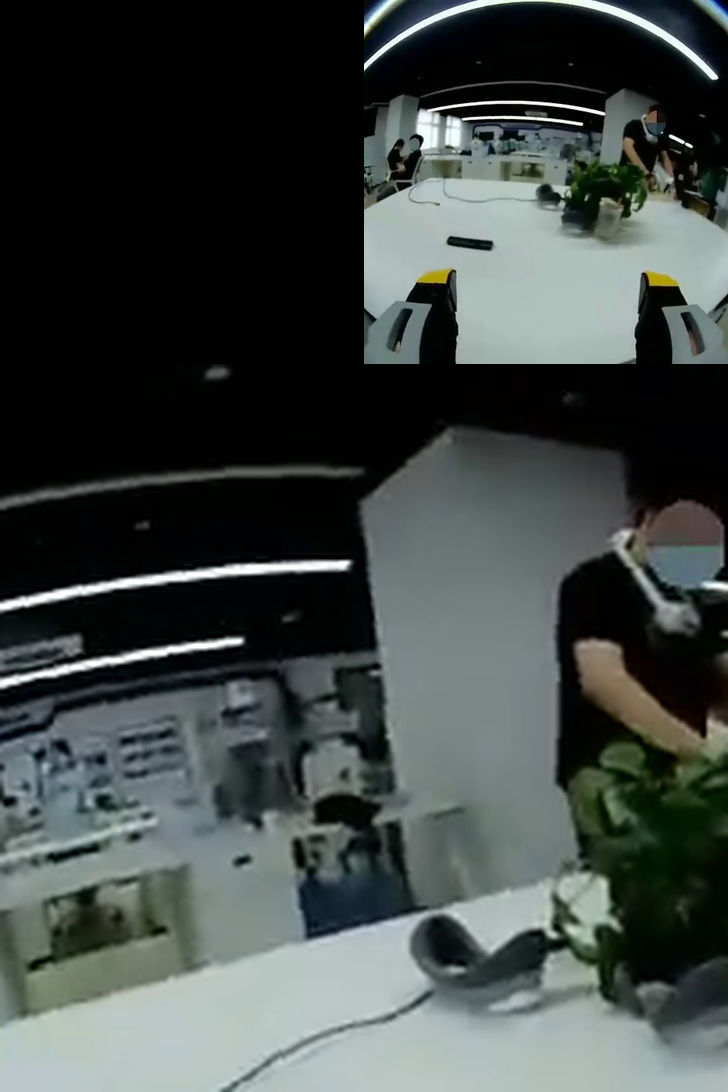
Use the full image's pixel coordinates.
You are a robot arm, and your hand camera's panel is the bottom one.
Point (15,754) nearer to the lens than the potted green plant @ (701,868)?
No

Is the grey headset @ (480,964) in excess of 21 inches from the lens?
Yes

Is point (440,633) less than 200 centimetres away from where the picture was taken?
No

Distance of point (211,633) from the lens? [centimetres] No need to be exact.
Roughly 453 centimetres.

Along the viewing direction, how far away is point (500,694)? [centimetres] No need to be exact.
I'd estimate 333 centimetres.

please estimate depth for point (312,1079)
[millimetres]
I'd estimate 659 millimetres.

